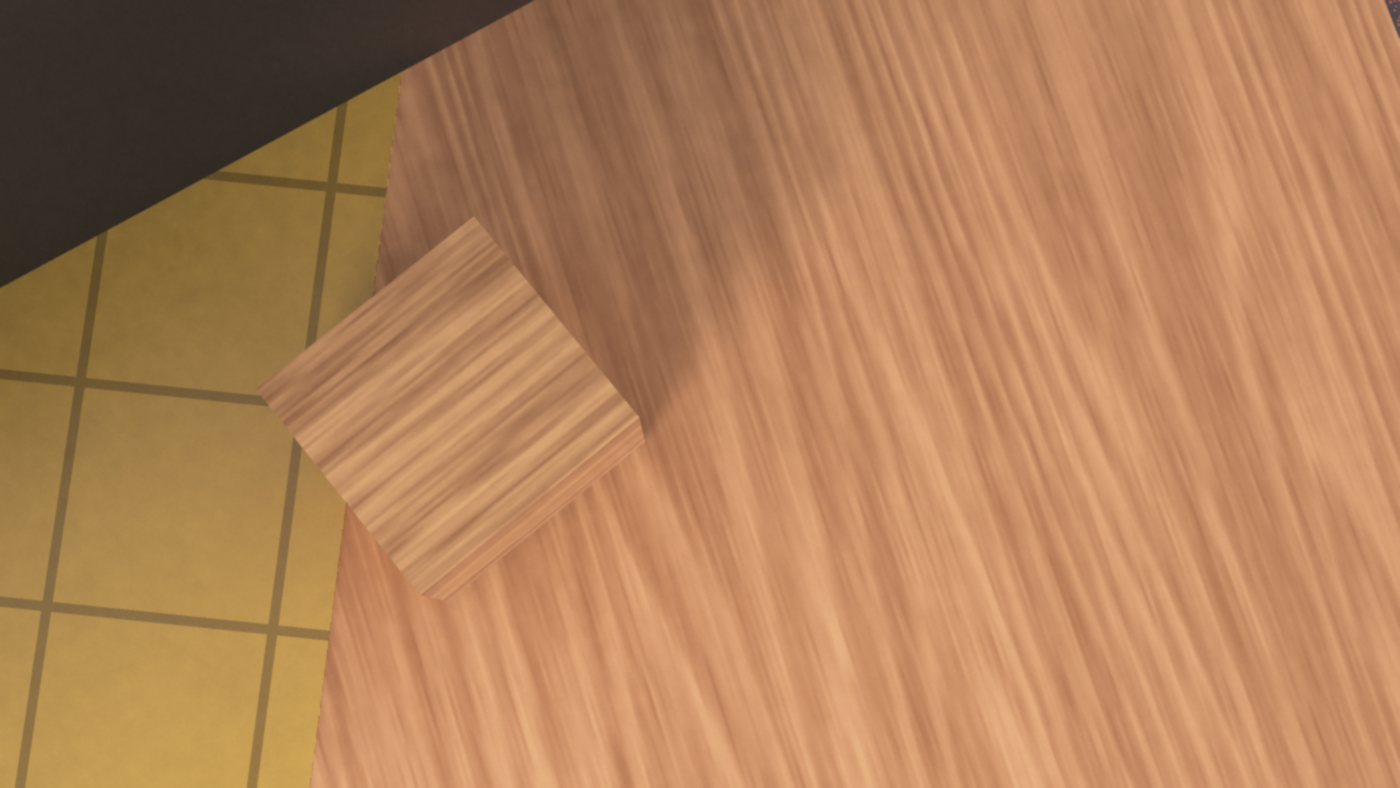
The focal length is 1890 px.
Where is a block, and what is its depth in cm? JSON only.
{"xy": [454, 413], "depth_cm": 33.4}
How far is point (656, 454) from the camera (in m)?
0.372
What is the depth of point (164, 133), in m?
0.348
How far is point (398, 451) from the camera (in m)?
0.333
